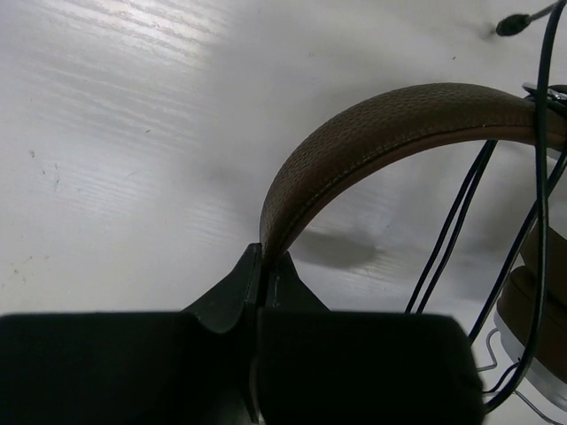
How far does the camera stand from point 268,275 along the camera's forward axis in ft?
0.357

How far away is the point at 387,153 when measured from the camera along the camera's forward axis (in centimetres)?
9.8

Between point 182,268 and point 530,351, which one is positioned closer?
point 530,351

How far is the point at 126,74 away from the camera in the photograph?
16.3 centimetres

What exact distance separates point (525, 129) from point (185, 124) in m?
0.143

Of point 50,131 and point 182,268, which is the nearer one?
point 50,131

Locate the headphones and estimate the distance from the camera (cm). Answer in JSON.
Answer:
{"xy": [381, 123], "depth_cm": 10.0}

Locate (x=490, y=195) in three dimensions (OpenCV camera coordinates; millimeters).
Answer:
(128, -13, 214)

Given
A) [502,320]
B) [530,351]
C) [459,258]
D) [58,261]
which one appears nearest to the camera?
[530,351]

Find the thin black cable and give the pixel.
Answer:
(461, 221)

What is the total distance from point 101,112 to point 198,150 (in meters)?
0.049

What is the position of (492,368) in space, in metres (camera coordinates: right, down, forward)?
(0.171, 0.125, 0.282)

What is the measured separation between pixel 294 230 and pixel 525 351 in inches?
4.92

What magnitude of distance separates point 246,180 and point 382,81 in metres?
0.088

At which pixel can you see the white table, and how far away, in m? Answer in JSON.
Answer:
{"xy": [114, 133], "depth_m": 0.173}

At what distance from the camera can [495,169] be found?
0.207m

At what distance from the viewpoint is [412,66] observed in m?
0.177

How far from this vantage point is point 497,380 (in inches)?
11.34

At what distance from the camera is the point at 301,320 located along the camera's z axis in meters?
0.034

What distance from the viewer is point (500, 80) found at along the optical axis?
185mm
